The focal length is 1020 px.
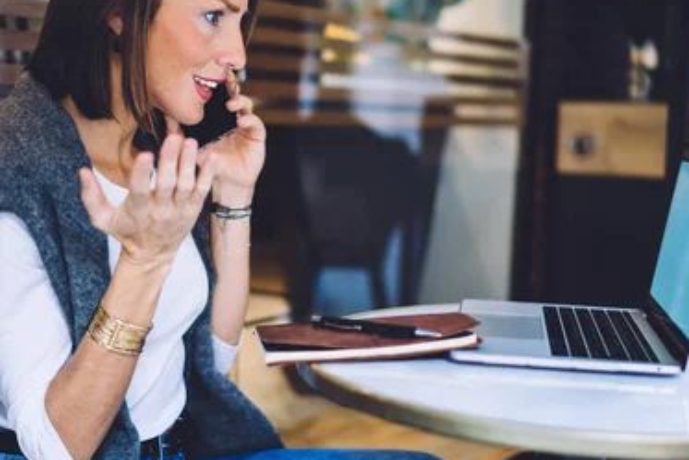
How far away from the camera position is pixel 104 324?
40.6 inches

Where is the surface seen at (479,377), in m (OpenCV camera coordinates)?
(0.15, 0.16, 1.14)

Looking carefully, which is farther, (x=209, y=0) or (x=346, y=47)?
(x=346, y=47)

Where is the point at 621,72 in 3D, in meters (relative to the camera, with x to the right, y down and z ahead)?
(0.85, -0.48, 3.14)

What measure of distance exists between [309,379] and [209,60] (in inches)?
17.0

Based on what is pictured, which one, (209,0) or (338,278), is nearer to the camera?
(209,0)

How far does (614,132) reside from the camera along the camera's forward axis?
289 cm

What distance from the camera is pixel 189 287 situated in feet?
4.34

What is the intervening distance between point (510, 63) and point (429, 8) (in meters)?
0.36

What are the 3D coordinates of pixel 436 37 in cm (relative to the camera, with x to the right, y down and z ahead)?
(30, -63, 336)

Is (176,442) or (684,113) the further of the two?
(684,113)

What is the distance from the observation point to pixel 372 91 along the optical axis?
10.4ft

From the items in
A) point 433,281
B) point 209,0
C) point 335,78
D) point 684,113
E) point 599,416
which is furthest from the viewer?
point 433,281

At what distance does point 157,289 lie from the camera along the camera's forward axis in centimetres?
104

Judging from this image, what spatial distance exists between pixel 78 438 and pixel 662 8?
251 centimetres

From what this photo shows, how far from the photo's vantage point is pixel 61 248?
3.69 feet

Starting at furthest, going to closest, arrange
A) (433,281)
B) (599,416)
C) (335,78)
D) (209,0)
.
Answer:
1. (433,281)
2. (335,78)
3. (209,0)
4. (599,416)

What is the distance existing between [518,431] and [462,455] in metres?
1.64

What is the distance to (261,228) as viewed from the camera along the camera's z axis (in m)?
3.03

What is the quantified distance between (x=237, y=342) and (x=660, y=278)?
24.0 inches

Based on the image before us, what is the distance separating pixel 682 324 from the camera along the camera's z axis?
3.98ft

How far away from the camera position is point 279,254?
126 inches

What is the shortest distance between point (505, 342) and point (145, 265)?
479mm
